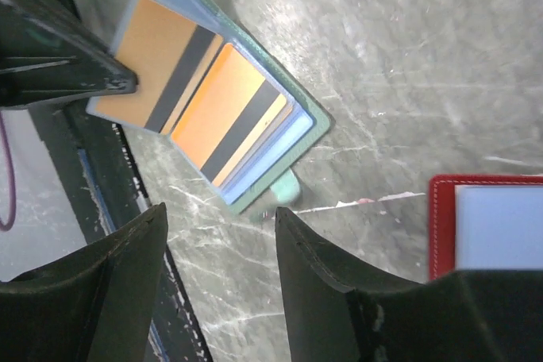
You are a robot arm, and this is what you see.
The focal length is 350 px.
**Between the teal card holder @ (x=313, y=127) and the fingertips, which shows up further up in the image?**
the teal card holder @ (x=313, y=127)

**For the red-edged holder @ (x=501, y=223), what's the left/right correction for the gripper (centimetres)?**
right: 13.5 centimeters

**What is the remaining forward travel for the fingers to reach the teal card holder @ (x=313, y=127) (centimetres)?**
7.5 centimeters

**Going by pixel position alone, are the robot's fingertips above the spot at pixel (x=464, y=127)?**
no

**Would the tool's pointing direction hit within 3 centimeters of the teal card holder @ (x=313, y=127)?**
no

